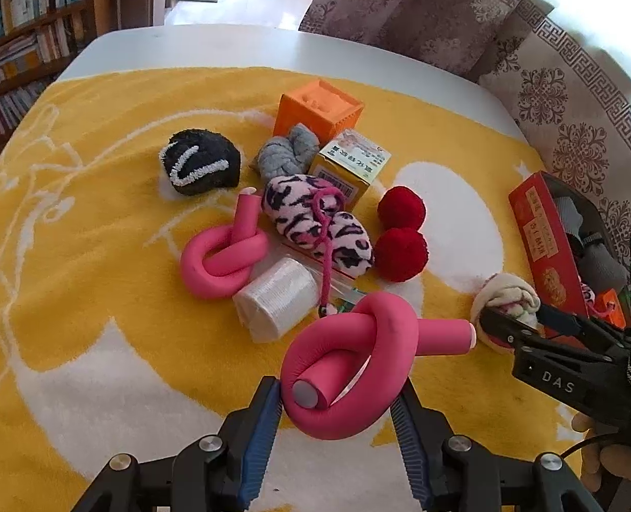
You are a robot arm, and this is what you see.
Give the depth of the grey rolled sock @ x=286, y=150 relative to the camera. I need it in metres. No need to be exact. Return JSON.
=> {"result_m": 0.23}
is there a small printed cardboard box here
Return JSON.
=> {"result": true}
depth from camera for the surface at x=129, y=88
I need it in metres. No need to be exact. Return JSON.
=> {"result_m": 0.27}
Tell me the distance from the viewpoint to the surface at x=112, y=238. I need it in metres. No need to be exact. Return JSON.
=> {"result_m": 0.19}
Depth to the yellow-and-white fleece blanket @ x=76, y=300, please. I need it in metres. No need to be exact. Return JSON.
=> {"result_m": 0.17}
